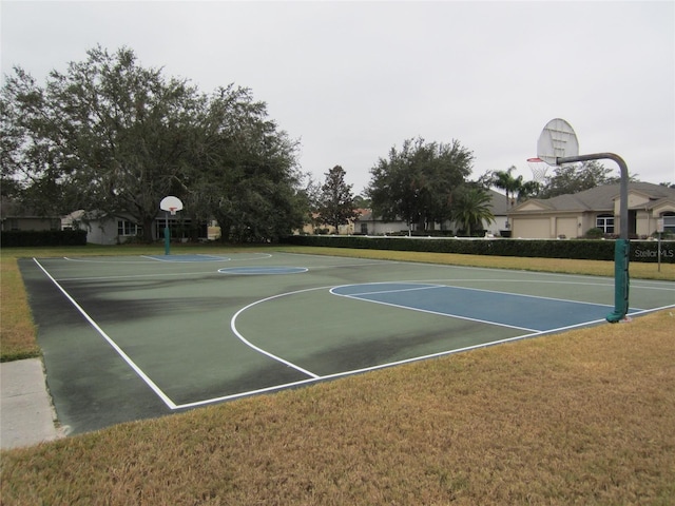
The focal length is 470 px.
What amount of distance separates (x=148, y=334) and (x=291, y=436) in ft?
16.4

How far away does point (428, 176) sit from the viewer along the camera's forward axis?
1934 inches

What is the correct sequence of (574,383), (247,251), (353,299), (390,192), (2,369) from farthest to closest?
(390,192) → (247,251) → (353,299) → (2,369) → (574,383)

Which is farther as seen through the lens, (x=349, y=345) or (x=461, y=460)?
(x=349, y=345)

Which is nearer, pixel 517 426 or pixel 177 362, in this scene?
pixel 517 426

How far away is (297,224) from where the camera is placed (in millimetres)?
44281

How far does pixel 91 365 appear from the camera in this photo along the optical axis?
6043 millimetres

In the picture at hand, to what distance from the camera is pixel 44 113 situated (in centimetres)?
3638

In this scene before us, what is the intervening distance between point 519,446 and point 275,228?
39347mm

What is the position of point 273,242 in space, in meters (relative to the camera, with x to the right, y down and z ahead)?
(-6.21, -0.98, 45.50)

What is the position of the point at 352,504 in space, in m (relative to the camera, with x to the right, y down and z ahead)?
(0.09, 1.48, 2.75)

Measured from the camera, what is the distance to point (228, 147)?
40.5m

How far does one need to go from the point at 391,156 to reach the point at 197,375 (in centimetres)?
4802

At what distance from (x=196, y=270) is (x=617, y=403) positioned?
57.4ft

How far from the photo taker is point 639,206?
32.8 m

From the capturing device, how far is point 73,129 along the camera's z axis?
36469 mm

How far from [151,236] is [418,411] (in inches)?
1618

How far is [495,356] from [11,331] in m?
7.35

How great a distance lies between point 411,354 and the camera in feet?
20.7

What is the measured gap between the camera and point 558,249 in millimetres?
24516

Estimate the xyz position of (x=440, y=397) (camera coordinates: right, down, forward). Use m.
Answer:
(0.96, 1.36, 4.37)

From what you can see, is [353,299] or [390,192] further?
[390,192]

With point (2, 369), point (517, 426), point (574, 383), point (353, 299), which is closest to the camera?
point (517, 426)
